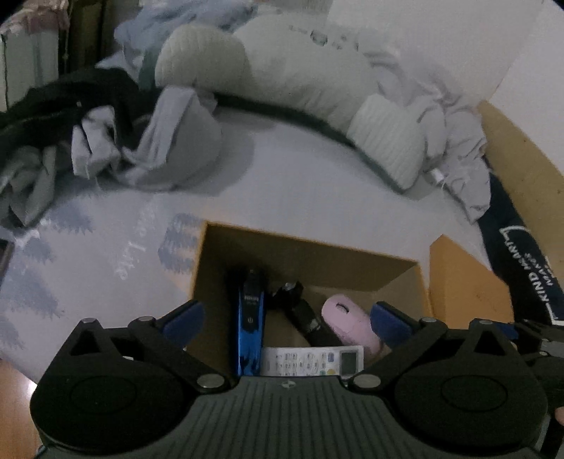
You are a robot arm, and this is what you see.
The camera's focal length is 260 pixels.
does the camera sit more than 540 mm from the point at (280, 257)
No.
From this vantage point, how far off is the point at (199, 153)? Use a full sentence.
Seen from the camera, the point at (199, 153) lies at a depth of 419 mm.
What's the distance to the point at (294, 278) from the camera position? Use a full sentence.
Measured from the camera, the point at (294, 278) is 372 mm away.
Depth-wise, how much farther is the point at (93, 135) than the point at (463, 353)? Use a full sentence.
The difference in camera distance, the point at (93, 135) minus the point at (463, 353), is 254 mm.
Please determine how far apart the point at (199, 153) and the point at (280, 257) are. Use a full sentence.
The straight-line distance between the point at (199, 153) and the point at (280, 257) is 245 mm.
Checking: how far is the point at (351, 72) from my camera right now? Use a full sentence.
The distance from the camera to the point at (351, 72) is 581 mm.
